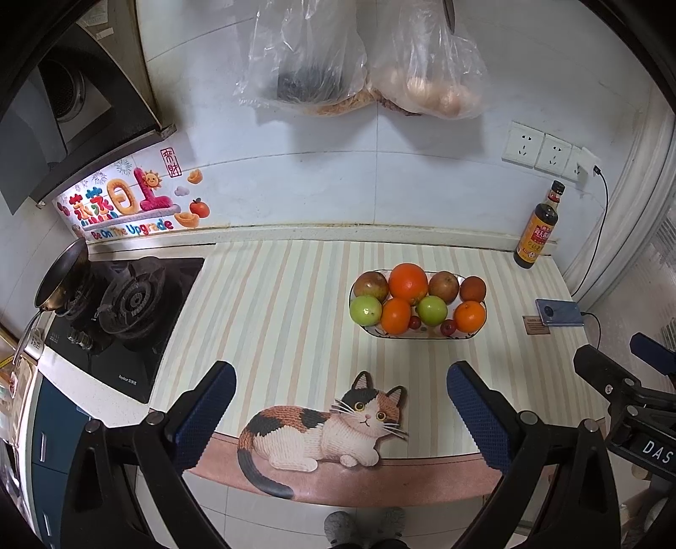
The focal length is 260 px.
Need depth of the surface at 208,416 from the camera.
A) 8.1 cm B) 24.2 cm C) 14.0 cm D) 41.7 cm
A

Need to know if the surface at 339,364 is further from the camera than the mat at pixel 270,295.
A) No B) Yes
A

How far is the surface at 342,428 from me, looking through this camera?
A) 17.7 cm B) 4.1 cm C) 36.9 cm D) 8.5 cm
C

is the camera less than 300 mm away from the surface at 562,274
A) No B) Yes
A

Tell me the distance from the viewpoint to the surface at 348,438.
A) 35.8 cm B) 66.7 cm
A

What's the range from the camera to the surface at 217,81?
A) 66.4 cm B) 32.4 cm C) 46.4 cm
B

